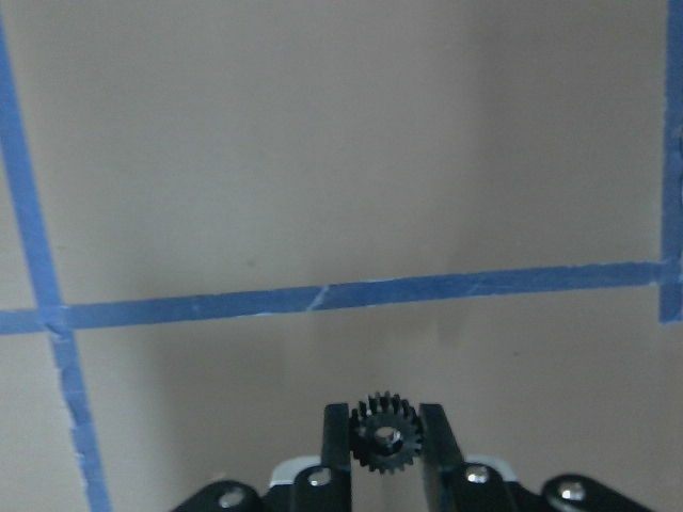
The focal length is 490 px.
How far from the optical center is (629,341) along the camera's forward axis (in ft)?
0.655

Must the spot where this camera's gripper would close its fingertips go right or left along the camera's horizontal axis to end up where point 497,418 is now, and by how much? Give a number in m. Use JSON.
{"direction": "right", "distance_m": 0.051}

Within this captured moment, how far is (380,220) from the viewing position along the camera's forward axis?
0.619 feet

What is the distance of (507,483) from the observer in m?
0.108

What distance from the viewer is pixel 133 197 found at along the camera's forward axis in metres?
0.186

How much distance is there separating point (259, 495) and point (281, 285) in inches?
3.82

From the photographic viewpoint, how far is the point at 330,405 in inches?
6.03

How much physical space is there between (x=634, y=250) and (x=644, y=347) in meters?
0.041

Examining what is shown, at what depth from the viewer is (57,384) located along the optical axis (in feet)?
0.652

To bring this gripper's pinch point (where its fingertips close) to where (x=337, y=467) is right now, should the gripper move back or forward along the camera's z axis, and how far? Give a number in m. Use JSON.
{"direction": "back", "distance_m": 0.043}

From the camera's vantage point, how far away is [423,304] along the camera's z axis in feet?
0.640

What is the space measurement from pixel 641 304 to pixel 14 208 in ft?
0.806

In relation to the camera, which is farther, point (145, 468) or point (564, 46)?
point (145, 468)

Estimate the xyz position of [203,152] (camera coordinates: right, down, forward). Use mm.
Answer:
(-52, -39, 183)

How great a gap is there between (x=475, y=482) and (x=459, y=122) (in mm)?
124

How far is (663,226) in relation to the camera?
7.53 inches

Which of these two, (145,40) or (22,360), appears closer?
(145,40)

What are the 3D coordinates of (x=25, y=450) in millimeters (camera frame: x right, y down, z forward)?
(-132, 80, 204)

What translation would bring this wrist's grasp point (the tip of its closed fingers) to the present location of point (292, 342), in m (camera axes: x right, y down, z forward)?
(-0.033, -0.024, 0.037)

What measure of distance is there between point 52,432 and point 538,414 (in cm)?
20.0

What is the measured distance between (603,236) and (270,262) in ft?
0.424

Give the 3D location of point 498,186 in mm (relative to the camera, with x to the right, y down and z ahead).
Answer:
(58, -27, 187)

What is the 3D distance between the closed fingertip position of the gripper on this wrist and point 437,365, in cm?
4.9

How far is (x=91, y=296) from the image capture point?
192mm

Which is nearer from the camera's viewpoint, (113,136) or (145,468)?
(113,136)
